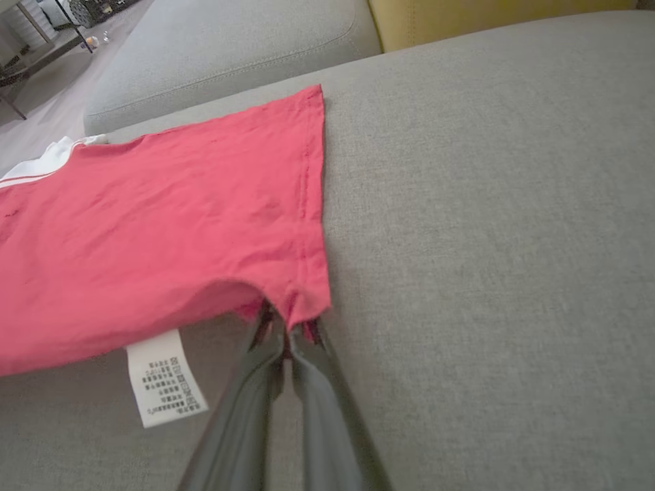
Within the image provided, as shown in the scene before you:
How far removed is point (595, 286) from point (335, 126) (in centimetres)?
21.5

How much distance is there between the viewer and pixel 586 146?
0.239 m

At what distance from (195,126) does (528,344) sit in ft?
1.111

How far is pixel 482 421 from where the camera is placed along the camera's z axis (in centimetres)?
15.8

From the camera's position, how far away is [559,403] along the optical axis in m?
0.157

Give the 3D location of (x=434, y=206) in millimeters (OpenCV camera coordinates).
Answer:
(68, -24, 229)

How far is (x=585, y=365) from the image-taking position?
0.163 m

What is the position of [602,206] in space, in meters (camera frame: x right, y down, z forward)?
(0.156, -0.021, 0.210)

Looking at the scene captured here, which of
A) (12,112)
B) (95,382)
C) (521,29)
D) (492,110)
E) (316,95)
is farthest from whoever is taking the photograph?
(12,112)

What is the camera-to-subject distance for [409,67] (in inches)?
13.75

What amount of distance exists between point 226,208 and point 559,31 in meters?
0.354

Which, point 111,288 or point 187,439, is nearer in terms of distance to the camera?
point 187,439

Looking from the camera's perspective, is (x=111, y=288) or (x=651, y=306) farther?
(x=111, y=288)

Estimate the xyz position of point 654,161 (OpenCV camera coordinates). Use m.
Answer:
(0.197, -0.051, 0.223)

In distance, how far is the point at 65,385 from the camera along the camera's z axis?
0.200 m

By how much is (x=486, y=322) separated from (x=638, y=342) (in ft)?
0.211

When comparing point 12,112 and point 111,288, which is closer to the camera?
point 111,288

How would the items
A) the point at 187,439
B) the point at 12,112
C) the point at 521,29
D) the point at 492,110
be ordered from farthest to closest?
the point at 12,112, the point at 521,29, the point at 492,110, the point at 187,439

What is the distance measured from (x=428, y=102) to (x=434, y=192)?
105 mm

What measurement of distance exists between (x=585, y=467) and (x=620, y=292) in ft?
0.284

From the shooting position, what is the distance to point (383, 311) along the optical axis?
19.3 cm

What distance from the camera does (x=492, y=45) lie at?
348 millimetres

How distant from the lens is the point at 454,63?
0.337 meters
